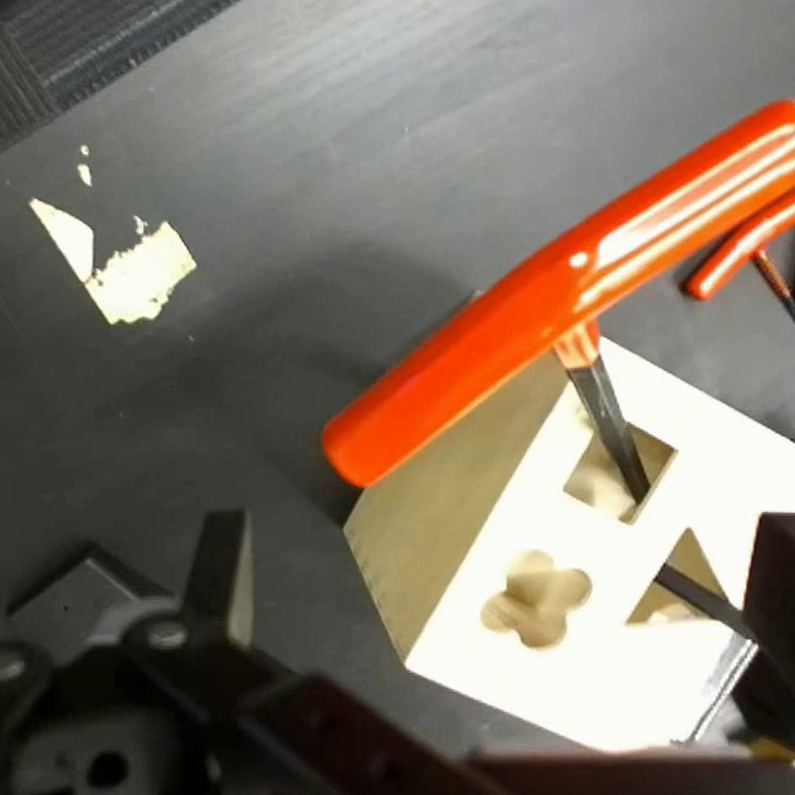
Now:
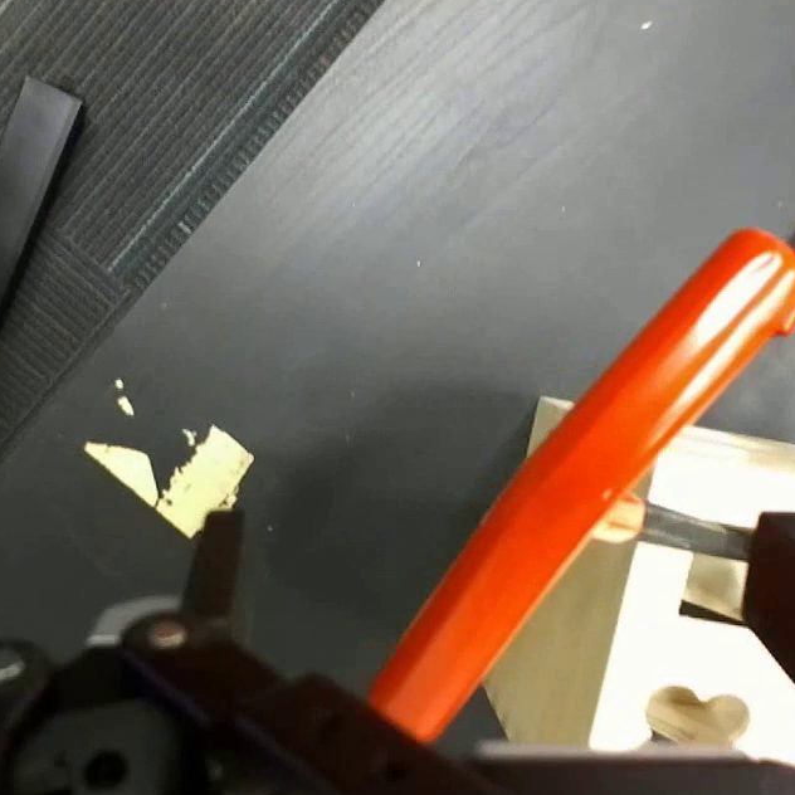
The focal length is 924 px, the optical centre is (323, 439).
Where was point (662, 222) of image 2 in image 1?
[630, 164]
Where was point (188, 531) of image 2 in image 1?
[110, 318]
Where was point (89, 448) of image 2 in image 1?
[35, 205]
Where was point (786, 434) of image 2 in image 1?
hidden
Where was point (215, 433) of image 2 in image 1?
[166, 230]
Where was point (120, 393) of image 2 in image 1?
[82, 159]
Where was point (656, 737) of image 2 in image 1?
[507, 595]
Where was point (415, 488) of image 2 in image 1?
[339, 343]
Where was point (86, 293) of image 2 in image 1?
[14, 99]
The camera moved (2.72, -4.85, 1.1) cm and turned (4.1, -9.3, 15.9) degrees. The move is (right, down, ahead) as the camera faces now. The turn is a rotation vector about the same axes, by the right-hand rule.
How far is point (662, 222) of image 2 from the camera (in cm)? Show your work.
Same point in image 1: (630, 164)
Lens distortion: small
With the camera's turn undone = (630, 164) rotated by (-4.1, 9.3, -15.9) degrees = (712, 122)
Disparity in y = 122 - 222 = -100 px
Pixels from centre = 122 - 439 = -317 px
Depth = (focal length * move down - pixels from centre * move ahead) / disparity = (924 * (-4.85) - (-317) * 1.1) / (-100) = (-4481.4 - (-348.7)) / (-100) = -4132.7 / (-100) = 41.3 cm
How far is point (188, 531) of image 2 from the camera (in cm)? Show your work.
Same point in image 1: (110, 318)
Lens distortion: small
With the camera's turn undone = (110, 318) rotated by (-4.1, 9.3, -15.9) degrees = (247, 427)
Disparity in y = 427 - 531 = -104 px
Pixels from centre = 427 - 439 = -12 px
Depth = (focal length * move down - pixels from centre * move ahead) / disparity = (924 * (-4.85) - (-12) * 1.1) / (-104) = (-4481.4 - (-13.2)) / (-104) = -4468.2 / (-104) = 43.0 cm
